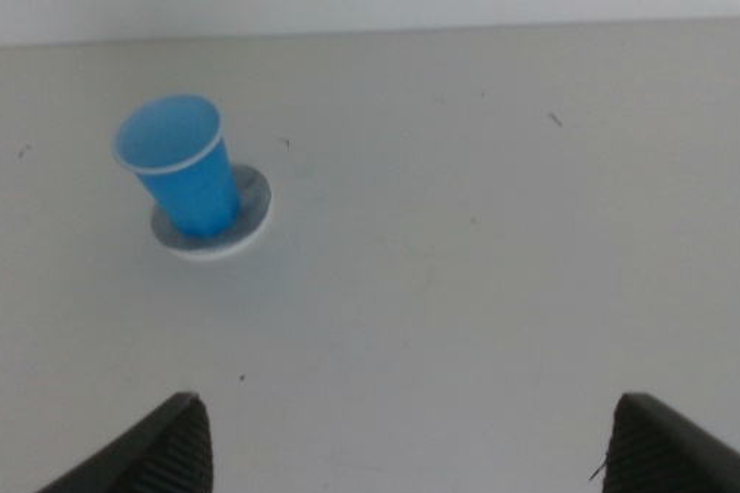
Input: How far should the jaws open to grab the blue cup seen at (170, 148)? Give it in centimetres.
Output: approximately 5.7 cm
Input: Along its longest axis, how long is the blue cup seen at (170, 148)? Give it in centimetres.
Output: approximately 9.3 cm
